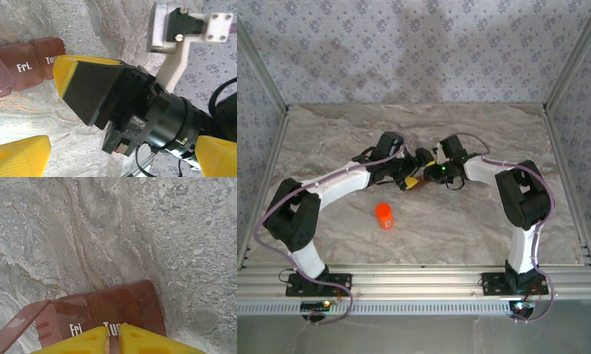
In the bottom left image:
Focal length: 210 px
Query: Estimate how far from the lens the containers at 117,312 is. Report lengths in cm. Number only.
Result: 9.5
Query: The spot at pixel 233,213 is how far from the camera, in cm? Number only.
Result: 8.5
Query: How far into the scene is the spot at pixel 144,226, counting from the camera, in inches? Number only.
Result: 4.3
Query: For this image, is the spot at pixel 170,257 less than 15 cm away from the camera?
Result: Yes.
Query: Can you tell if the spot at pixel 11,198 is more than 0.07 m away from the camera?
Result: Yes.
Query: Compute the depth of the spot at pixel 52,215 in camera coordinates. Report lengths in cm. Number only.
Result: 14.8
